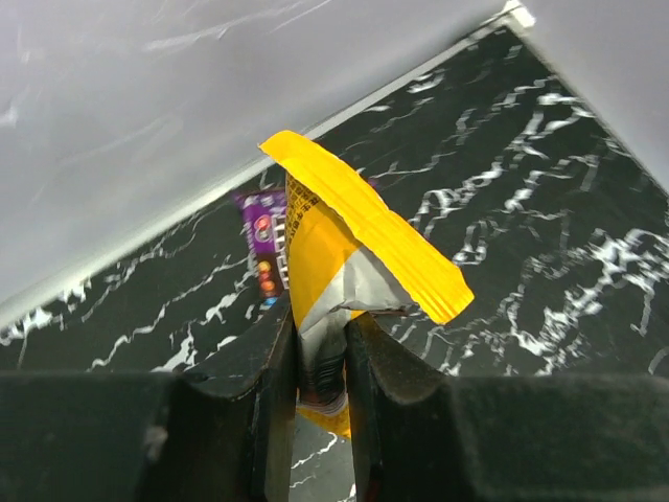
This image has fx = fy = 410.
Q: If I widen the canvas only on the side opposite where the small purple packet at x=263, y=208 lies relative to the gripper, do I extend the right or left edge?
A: right
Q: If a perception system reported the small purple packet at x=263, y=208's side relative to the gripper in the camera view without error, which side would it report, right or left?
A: left
